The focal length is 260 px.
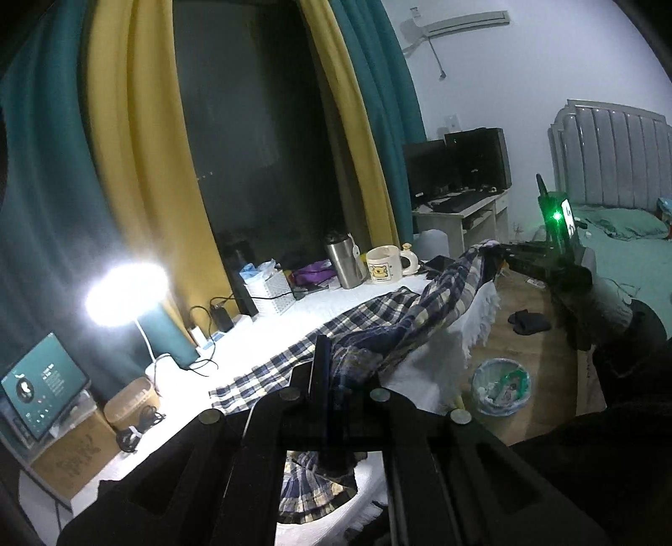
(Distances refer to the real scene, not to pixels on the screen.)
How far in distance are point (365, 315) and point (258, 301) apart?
1.072 ft

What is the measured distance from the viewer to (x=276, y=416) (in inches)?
2.80

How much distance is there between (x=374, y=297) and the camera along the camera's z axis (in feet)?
2.151

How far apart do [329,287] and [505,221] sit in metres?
1.649

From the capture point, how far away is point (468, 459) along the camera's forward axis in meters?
0.051

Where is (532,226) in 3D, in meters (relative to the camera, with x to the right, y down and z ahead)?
(1.586, -0.431, 1.572)

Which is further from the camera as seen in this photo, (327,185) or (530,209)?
(530,209)

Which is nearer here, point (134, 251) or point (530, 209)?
point (134, 251)

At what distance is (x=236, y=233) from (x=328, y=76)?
2.332 feet

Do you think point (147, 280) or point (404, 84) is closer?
point (147, 280)

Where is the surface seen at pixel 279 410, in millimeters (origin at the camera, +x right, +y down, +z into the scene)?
(-17, 41, 74)

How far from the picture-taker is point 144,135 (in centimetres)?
42.1

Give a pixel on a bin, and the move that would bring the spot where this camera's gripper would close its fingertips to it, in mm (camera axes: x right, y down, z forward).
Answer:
(500, 387), offset (641, 371, 648)

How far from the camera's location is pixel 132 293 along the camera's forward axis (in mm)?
396

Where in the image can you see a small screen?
[42, 395]

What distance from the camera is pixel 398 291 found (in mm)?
607

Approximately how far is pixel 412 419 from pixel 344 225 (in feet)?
3.440

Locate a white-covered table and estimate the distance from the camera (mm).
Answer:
(261, 336), 654 mm

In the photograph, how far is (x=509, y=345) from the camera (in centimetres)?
114.2

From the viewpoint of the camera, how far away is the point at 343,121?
2.772 ft

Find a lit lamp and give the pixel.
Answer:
[126, 294]
